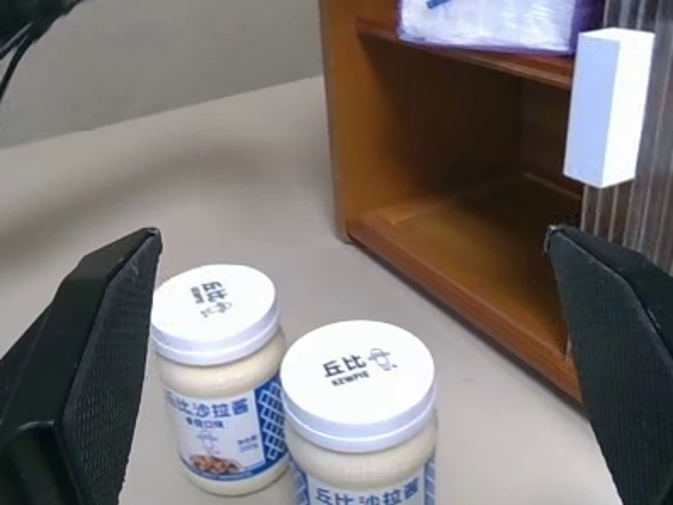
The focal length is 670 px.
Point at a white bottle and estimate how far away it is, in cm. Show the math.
Location: (356, 378)
Edge pixels: (288, 436), (436, 431)
Apparent size = √((436 - 288)² + (436 - 431)²) = 148 px
Actual size ≈ 5.2 cm
Distance = focal length × actual size / apparent size = 670 × 5.2 / 148 = 23.5 cm
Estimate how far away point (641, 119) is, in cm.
24.9
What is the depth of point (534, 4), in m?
0.32
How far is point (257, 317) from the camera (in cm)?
27.6
